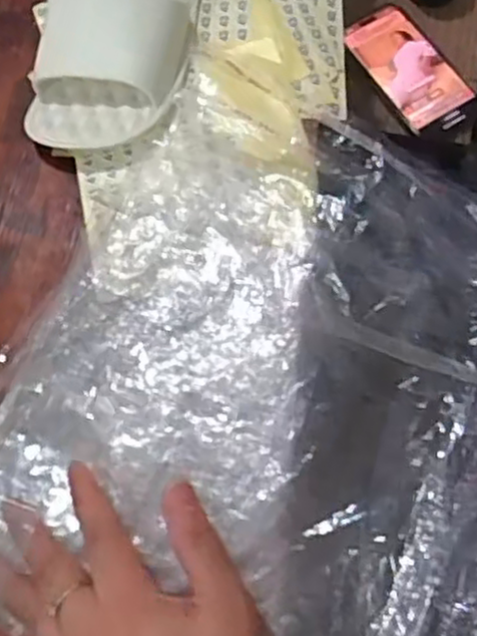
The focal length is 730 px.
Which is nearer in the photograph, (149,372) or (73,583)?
(73,583)

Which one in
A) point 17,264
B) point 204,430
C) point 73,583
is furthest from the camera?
point 17,264

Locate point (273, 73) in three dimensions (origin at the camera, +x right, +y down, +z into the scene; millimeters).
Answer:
(24, -174, 502)

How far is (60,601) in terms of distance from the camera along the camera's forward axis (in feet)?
1.260

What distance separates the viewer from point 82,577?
393 millimetres

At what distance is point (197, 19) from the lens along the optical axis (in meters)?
0.529

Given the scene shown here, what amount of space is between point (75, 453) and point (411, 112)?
0.448m

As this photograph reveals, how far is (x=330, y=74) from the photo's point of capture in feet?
1.665

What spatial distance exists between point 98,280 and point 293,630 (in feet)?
0.726

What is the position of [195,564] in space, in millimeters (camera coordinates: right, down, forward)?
(-19, 112, 370)

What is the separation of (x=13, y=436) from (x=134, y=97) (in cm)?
23.0

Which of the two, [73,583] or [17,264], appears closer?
[73,583]

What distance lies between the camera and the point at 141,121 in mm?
489

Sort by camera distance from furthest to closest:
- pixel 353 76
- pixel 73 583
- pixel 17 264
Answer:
pixel 353 76, pixel 17 264, pixel 73 583

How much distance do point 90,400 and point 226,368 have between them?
0.080 meters

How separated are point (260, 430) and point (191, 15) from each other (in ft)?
1.014

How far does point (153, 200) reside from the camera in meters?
0.474

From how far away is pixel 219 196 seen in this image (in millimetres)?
461

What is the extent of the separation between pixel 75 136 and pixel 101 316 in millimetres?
126

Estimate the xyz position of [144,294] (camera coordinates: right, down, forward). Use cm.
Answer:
(-5.7, -1.6, 46.0)

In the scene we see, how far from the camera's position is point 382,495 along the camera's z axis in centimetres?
43.0

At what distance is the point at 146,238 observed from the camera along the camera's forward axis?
0.467 metres

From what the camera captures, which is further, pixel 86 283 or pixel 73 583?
pixel 86 283
